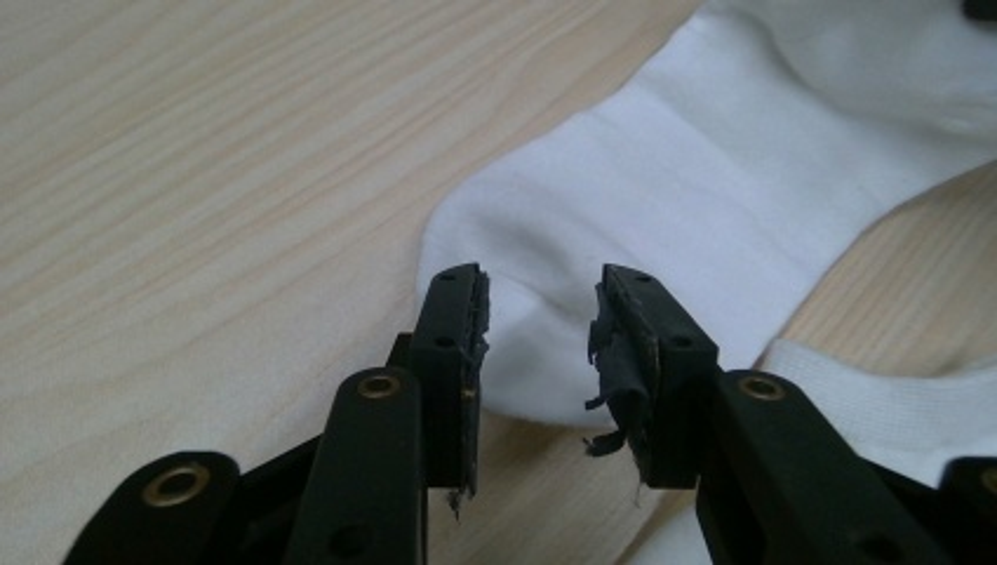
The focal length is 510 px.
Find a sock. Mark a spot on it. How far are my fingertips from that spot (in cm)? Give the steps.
Where the fingertips would meet: at (542, 316), depth ~ 11.4 cm
Sock: at (793, 118), depth ~ 15.7 cm
Forward = object depth - fingertip depth = 15.7 - 11.4 = 4.3 cm
Right of the fingertips ~ 8.2 cm
Down from the fingertips ~ -5.8 cm
Distance = sqrt(forward**2 + right**2 + down**2) = sqrt(4.3**2 + 8.2**2 + (-5.8)**2) = 10.9 cm
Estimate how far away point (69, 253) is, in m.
0.130
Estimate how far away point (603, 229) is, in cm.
12.7
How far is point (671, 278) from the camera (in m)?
0.121
